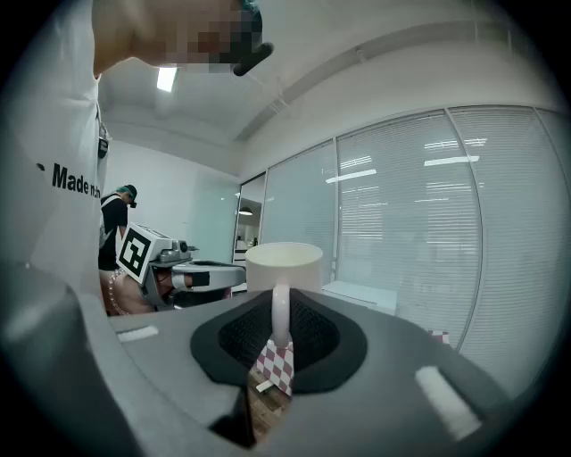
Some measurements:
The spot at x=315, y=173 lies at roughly 158 centimetres from the camera.
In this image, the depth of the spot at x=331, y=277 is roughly 130 centimetres.
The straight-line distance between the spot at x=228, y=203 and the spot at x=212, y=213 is 43 centimetres.
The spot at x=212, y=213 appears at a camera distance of 273 centimetres.
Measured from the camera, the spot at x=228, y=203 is 295 centimetres away.
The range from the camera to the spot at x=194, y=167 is 243 centimetres.
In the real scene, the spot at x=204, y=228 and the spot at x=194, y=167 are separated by 135 centimetres, point to point.
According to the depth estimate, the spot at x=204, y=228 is 262 centimetres from the camera.
